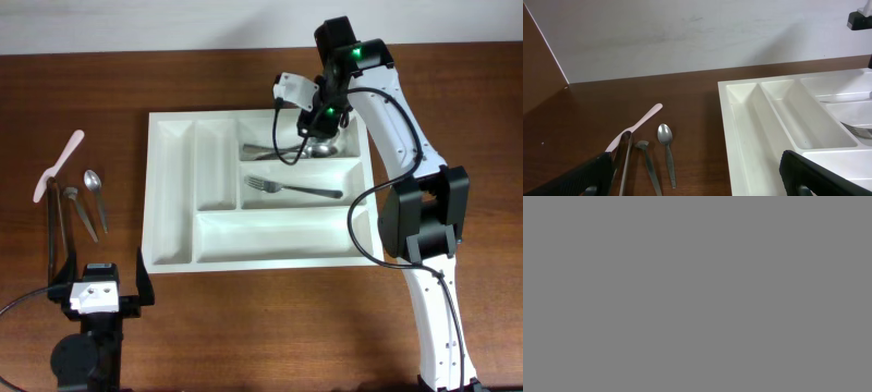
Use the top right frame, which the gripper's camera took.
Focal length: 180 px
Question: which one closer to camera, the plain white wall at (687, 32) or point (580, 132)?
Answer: Point (580, 132).

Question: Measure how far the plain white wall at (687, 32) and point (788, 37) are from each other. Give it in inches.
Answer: 12.4 in.

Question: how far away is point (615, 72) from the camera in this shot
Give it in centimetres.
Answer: 63.8 cm.

